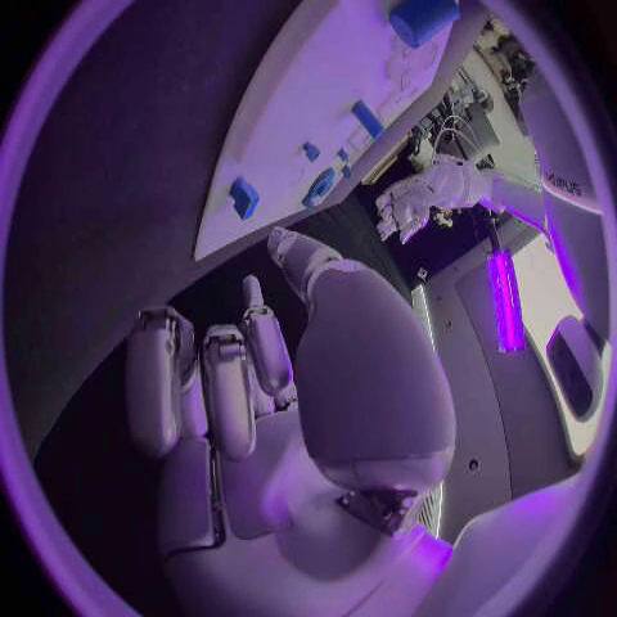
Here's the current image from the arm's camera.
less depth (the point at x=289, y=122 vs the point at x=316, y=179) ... point at x=289, y=122
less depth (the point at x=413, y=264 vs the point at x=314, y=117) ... point at x=314, y=117
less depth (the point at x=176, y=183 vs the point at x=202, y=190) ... point at x=176, y=183
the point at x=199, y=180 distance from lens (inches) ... 4.0
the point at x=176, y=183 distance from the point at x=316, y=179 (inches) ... 9.4
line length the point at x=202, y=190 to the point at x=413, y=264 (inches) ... 143.4
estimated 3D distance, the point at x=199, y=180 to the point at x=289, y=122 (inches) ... 2.9
